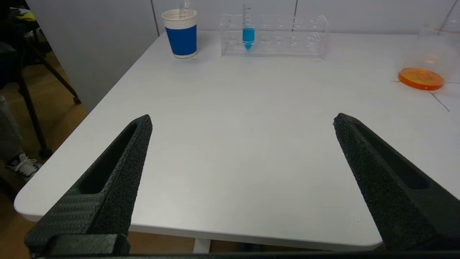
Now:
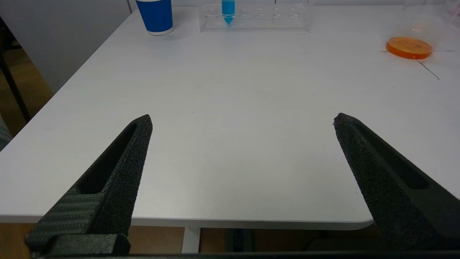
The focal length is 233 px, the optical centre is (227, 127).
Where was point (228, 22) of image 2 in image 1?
[248, 48]
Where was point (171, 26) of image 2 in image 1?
[195, 49]
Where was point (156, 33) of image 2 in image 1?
[181, 56]
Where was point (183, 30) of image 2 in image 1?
[205, 54]
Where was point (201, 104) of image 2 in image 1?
[218, 124]
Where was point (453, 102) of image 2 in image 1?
out of view
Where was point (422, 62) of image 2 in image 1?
[433, 93]
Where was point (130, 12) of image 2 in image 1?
[158, 35]
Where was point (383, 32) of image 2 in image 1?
[397, 62]
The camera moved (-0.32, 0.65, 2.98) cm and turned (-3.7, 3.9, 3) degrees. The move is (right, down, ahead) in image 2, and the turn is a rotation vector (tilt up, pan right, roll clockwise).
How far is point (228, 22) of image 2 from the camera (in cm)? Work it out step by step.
Same point in image 1: (248, 48)
Lens distortion: small
Without the rotation = (248, 48) rotated by (3.7, -3.9, -3) degrees = (228, 31)
Disparity in y = 31 - 22 = 9 px, too small to triangulate
Estimated depth: about 51.9 cm
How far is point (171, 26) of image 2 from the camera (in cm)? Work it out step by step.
Same point in image 1: (195, 49)
Lens distortion: small
Without the rotation = (195, 49) rotated by (3.7, -3.9, -3) degrees = (173, 33)
Disparity in y = 33 - 26 = 7 px, too small to triangulate
Estimated depth: about 50.9 cm
